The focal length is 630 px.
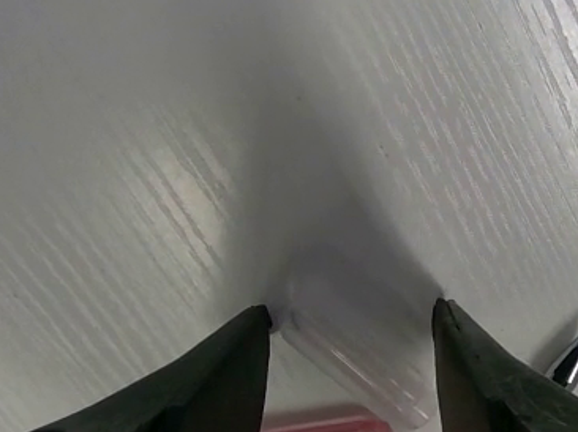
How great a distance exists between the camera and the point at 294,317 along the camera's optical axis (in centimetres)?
14.9

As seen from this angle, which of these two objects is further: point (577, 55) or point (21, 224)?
point (21, 224)

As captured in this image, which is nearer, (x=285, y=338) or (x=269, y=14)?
(x=269, y=14)

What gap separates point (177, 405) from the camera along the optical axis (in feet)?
0.292

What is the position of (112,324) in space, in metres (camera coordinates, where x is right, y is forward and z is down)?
(-0.041, 0.153, 0.026)

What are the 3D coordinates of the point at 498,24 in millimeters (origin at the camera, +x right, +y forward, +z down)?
(41, 120, -38)

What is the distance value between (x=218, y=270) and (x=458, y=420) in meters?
0.064

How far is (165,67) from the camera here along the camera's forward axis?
12.9cm

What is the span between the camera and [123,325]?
0.153 meters

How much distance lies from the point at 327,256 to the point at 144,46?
0.058m

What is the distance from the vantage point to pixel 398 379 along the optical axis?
0.154 meters

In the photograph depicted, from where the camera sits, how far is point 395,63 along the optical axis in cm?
12.4

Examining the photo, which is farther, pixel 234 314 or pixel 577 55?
pixel 234 314

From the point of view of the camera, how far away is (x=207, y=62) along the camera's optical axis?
12.8 cm

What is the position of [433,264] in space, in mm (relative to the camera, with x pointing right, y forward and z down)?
(33, 141, 11)

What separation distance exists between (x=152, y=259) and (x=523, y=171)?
8.5 cm

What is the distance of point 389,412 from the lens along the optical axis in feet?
0.518

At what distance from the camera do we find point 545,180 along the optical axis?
0.131 meters

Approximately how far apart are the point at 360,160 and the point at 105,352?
3.08 inches

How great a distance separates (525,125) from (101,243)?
96mm

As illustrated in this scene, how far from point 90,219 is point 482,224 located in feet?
0.284
